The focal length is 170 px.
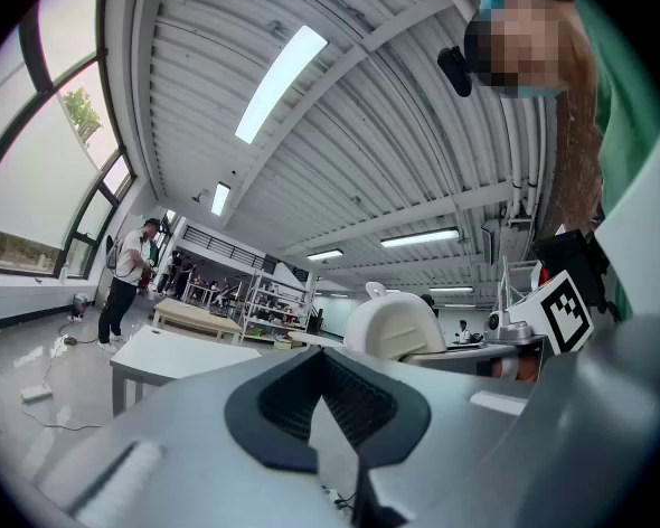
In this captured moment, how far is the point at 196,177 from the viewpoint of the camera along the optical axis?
2368 mm

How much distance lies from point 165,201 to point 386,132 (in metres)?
5.05

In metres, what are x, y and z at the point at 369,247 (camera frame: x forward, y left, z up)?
(3.832, -0.912, 0.373)

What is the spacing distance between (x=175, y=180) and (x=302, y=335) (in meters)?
4.07

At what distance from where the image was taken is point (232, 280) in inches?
222.33

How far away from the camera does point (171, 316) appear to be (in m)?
1.24

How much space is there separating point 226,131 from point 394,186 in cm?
219.9

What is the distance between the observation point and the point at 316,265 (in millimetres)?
5106

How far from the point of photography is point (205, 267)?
507.8 cm

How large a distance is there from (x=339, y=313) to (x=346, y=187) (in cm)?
458.2

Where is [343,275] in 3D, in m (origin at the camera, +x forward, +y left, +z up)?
(5.188, -0.433, -0.362)

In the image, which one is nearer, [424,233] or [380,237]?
[424,233]

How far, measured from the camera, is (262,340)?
437.0 centimetres

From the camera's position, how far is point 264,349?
3597 millimetres

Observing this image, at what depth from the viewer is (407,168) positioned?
171.1cm

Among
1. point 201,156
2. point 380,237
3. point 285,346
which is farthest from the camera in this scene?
point 285,346

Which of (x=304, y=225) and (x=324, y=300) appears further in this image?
(x=324, y=300)
